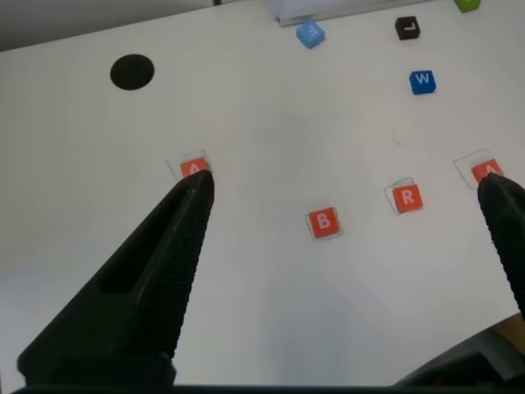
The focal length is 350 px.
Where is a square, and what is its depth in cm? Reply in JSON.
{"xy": [423, 83], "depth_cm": 49.6}
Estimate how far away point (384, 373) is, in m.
0.393
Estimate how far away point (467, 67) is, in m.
0.529
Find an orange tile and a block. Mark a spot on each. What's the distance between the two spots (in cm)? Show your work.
Orange tile: pixel (324, 218), depth: about 42.7 cm
Block: pixel (406, 23), depth: about 52.3 cm
Offset across the image: about 31.0 cm
Depth offset = 52.3 - 42.7 = 9.6 cm
Total distance = sqrt(offset across the image^2 + depth offset^2) = sqrt(31.0^2 + 9.6^2) = 32.5 cm
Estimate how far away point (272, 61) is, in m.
0.504
